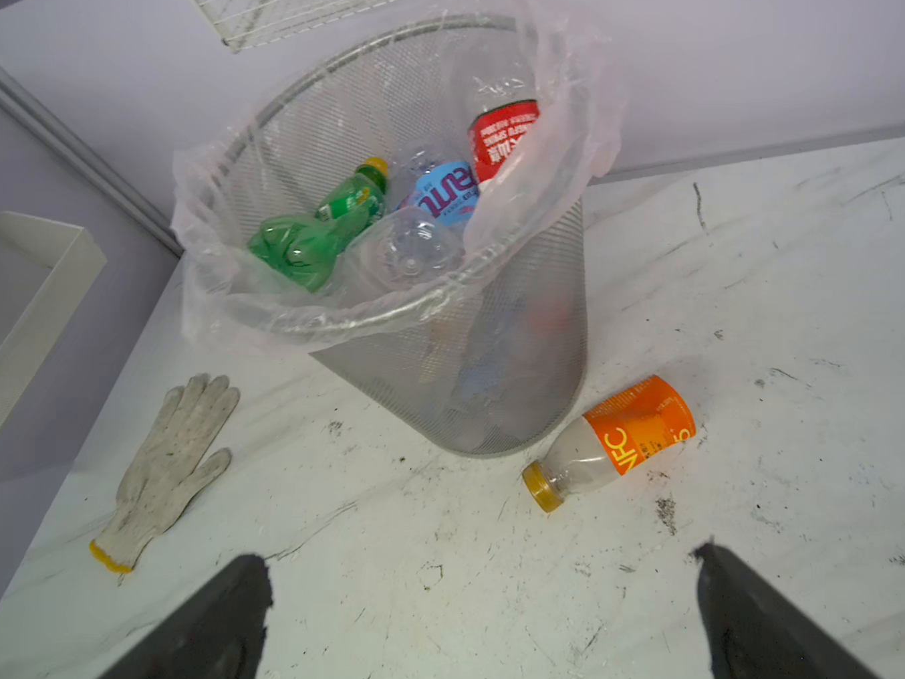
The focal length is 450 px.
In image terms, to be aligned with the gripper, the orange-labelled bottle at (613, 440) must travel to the left.
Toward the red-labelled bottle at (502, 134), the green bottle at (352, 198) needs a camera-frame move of 11.6 centimeters to the right, 2.5 centimeters up and 6.0 centimeters back.
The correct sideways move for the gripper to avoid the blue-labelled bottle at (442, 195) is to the right.
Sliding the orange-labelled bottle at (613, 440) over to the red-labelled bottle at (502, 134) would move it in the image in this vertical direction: up.
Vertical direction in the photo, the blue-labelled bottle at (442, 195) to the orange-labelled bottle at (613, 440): down.
